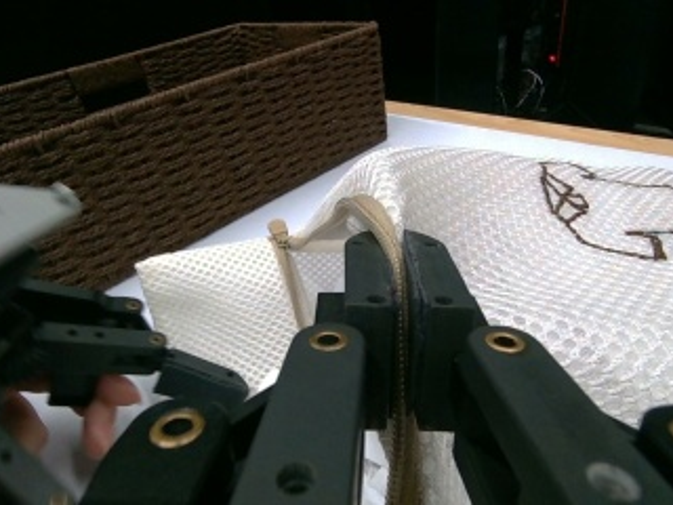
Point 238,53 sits 61.6 centimetres from the camera.
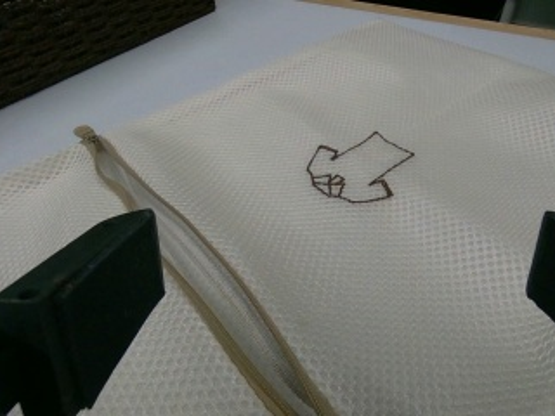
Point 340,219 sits 20.3 centimetres from the camera.
